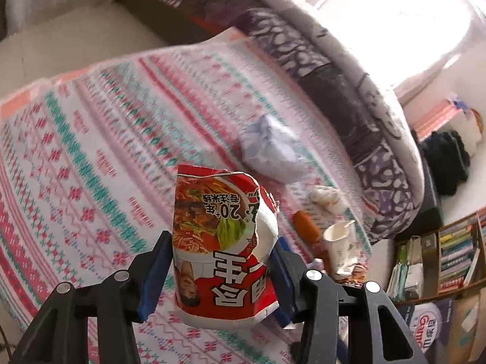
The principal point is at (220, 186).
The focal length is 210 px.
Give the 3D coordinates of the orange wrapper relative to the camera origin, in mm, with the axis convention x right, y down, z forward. (132, 63, 291)
